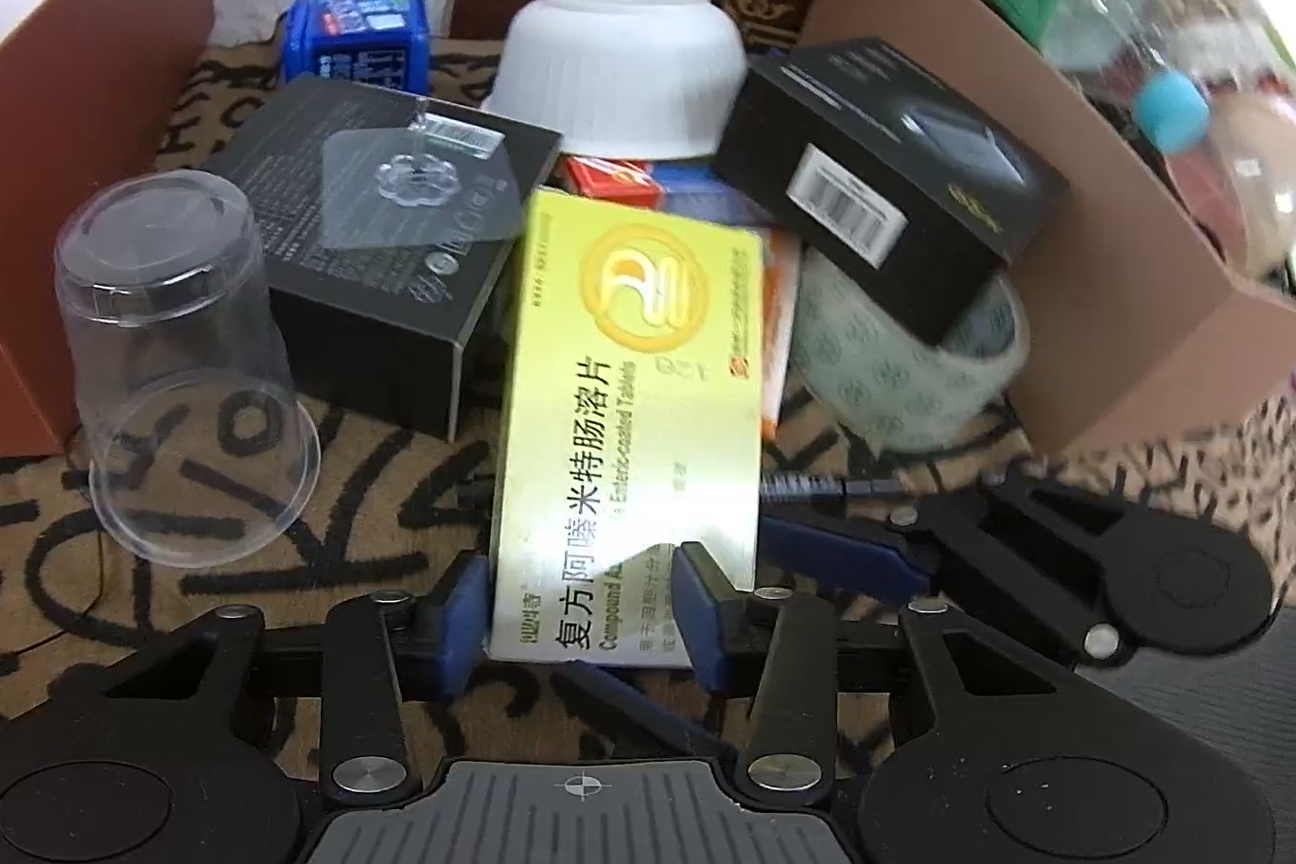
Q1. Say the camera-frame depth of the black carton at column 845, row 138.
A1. Roughly 7.4 inches

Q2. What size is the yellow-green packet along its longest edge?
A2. Roughly 4.5 inches

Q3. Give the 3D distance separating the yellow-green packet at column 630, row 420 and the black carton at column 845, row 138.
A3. Roughly 4.2 inches

